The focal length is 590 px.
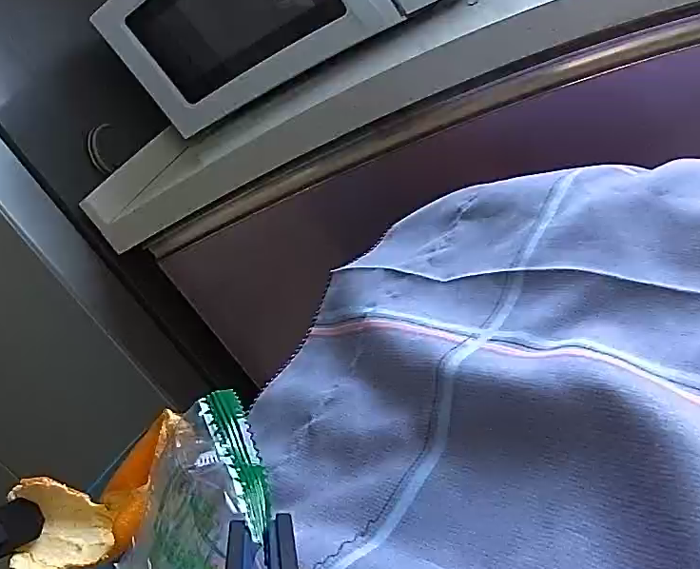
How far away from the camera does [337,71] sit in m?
0.657

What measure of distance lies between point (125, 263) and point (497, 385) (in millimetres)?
617

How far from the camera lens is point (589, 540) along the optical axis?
16.8 cm

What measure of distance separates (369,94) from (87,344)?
45.9 cm

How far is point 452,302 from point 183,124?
0.643 metres

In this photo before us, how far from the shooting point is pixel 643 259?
0.250 m

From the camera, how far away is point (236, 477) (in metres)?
0.131

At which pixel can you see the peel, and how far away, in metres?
[68, 529], 0.200 metres

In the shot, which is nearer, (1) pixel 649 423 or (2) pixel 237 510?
(2) pixel 237 510

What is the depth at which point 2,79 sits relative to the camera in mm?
639

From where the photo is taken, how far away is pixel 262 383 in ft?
2.626

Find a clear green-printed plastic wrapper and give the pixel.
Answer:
(197, 496)

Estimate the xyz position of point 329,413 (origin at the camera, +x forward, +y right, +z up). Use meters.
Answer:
(0.284, -0.010, -0.063)

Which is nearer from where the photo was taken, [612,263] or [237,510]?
[237,510]

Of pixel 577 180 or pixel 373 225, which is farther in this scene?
pixel 373 225

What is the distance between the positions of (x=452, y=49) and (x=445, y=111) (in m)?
0.061

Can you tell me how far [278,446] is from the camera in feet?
0.939

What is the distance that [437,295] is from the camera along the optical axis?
31.0cm

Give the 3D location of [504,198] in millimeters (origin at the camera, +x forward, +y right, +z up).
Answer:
(348, 95, 54)
